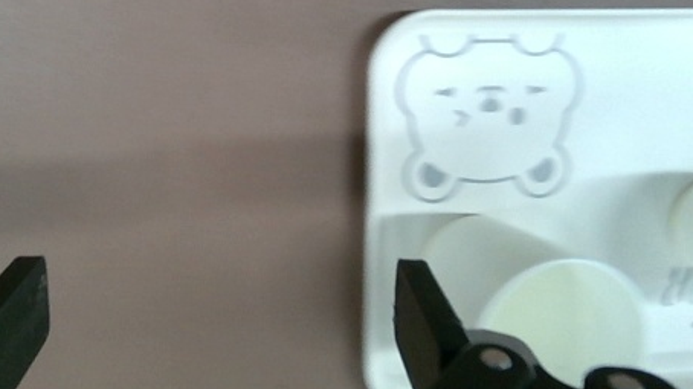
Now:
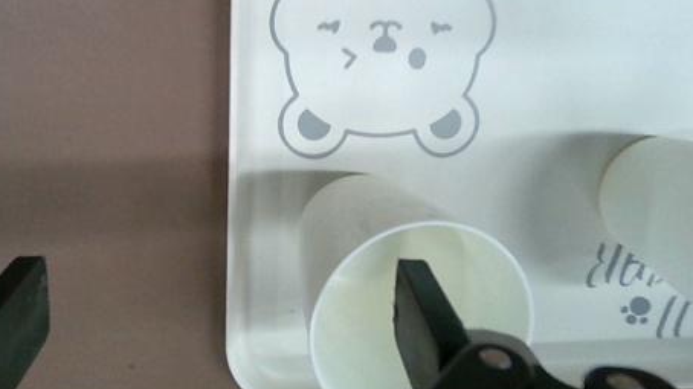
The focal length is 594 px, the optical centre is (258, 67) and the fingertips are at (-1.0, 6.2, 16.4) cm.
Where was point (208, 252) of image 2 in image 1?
[344, 284]
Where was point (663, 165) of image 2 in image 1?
out of view
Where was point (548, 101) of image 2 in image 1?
[626, 147]
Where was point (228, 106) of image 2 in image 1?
[363, 161]
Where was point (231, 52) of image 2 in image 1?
[367, 117]
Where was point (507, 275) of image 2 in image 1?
[619, 299]
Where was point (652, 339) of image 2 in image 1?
out of view
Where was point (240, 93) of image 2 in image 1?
[374, 151]
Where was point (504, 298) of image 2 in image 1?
[615, 318]
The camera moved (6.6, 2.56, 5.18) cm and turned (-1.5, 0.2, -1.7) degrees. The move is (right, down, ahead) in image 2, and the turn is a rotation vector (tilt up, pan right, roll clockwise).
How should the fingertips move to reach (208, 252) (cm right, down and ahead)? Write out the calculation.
Same point in image 1: (344, 284)
Lens distortion: small
Corrected for the turn = (344, 284) rotated by (1.5, -0.2, 1.7) degrees = (335, 269)
Shift in x = 335 − 208 = 127 px
Pixels from centre = 335 − 258 = 77 px
Depth = (focal length × move right − pixels from centre × move ahead) / shift = (594 × 6.6 − 77 × 5.18) / 127 = (3920.4 − 398.86) / 127 = 3521.54 / 127 = 27.7 cm
Right of the camera = (x − centre x) × depth / focal length = (208 − 258) × 27.7 / 594 = -2.3 cm
Down from the camera = (y − centre y) × depth / focal length = (252 − 67) × 27.7 / 594 = 8.6 cm
From the fingertips = (right, down, depth) − fingertips = (-2.3, 8.6, 27.7) − (-1.0, 6.2, 16.4) = (-1.3, 2.4, 11.3) cm
If I closed now, would that point be between the fingertips? no
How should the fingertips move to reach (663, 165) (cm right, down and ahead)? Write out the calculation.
Same point in image 1: out of view, so can't triangulate
Estimated depth ≈ 24.9 cm
Right of the camera ≈ 17.2 cm
Down from the camera ≈ 4.2 cm
From the fingertips = (right, down, depth) − fingertips = (17.2, 4.2, 24.9) − (-1.0, 6.2, 16.4) = (18.2, -2.0, 8.5) cm
If I closed now, would that point be between the fingertips? no
